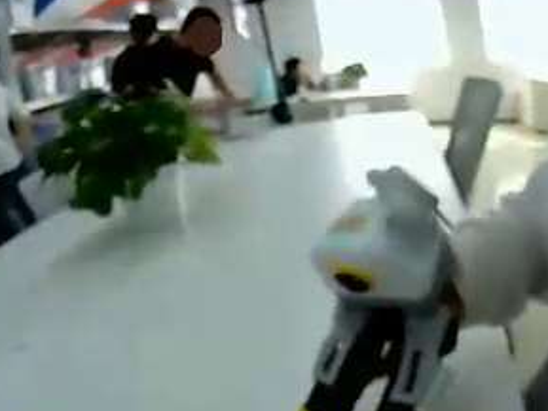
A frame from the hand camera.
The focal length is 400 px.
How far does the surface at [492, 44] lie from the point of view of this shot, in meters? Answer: 4.174
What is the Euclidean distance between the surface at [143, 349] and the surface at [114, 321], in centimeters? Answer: 9.5
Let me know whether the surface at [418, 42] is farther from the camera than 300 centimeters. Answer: yep
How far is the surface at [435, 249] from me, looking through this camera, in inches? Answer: 8.7
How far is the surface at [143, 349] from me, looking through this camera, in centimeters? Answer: 42.2
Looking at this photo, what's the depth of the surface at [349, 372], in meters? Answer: 0.247
